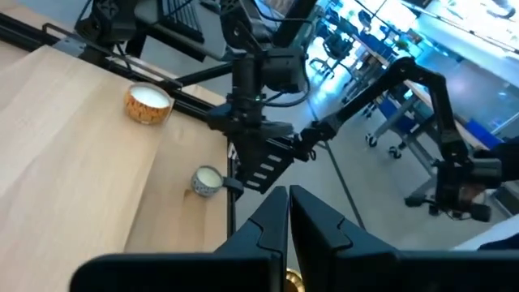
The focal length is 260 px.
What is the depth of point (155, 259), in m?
0.04
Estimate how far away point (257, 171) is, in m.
0.85
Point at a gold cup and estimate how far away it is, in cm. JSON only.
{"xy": [147, 103], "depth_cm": 36.0}
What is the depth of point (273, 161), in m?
0.83
